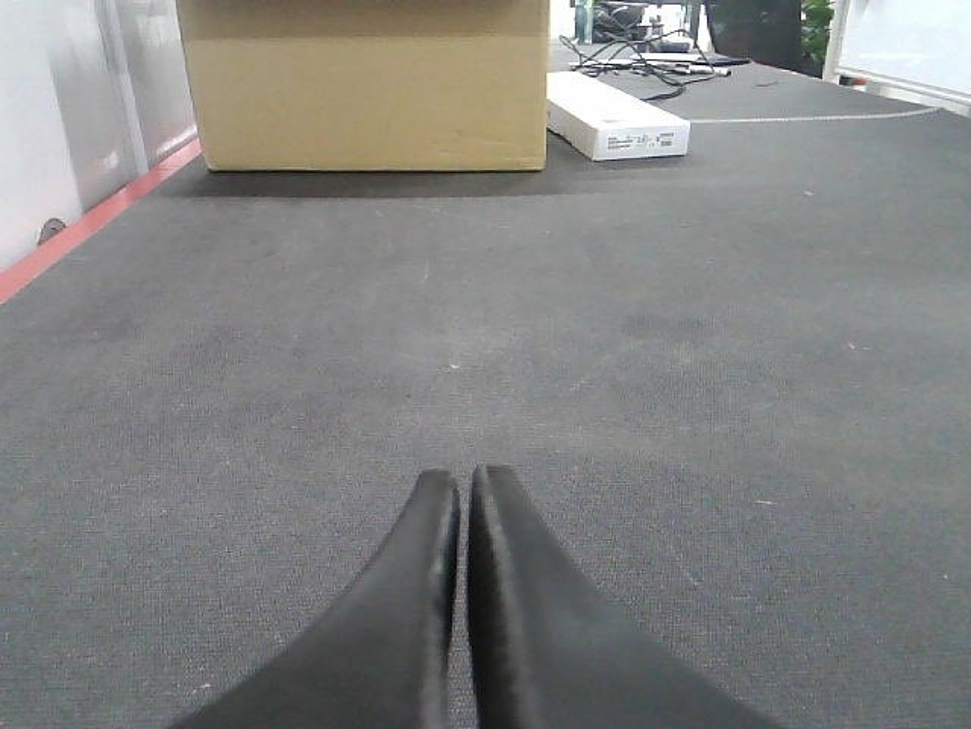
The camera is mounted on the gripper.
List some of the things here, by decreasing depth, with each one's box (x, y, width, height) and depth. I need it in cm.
1. white box: [546, 71, 144, 90], 106.9 cm
2. brown cardboard box: [178, 0, 371, 170], 93.6 cm

